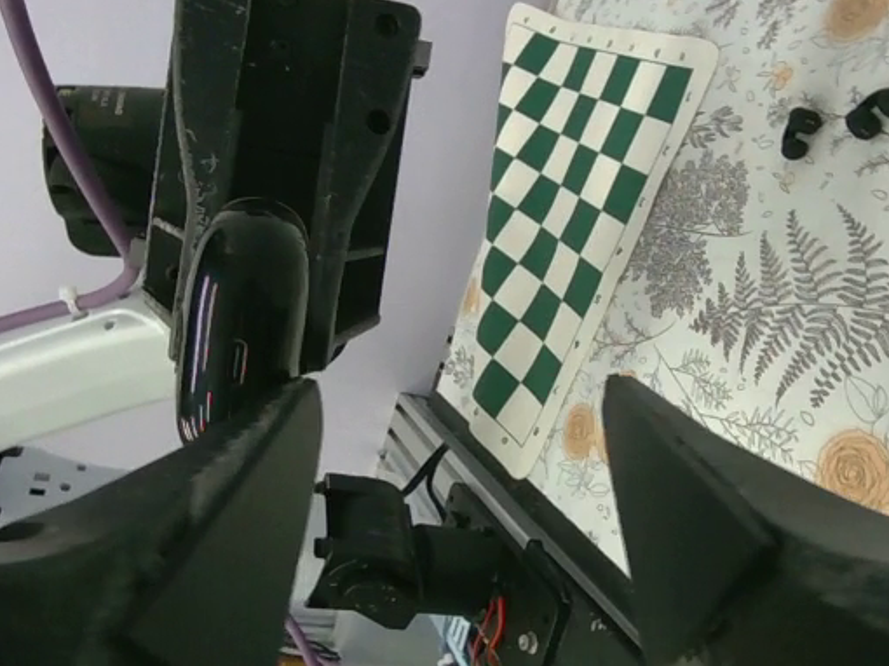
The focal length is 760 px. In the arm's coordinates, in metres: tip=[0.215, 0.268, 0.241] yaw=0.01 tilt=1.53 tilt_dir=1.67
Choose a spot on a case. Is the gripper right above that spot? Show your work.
Case: at (237, 319)
Going straight down, the gripper lands at: (459, 394)
Gap right in the picture ≈ 0.000 m
Gap up in the picture ≈ 0.004 m
Picture right, in the arm's axes = (cos(yaw), sin(yaw)) = (cos(0.01), sin(0.01)) = (1.000, 0.010)
Picture up, in the arm's axes = (-sin(yaw), cos(yaw)) = (-0.010, 1.000)
Move = gap right · picture right + gap up · picture up = 0.000 · (1.000, 0.010) + 0.004 · (-0.010, 1.000) = (0.000, 0.004) m
New position = tip + move = (0.215, 0.268) + (0.000, 0.004) = (0.215, 0.272) m
Length of the move = √(0.000² + 0.004²) = 0.004 m
Lined up (within 0.02 m)? 0.004 < 0.02, so yes
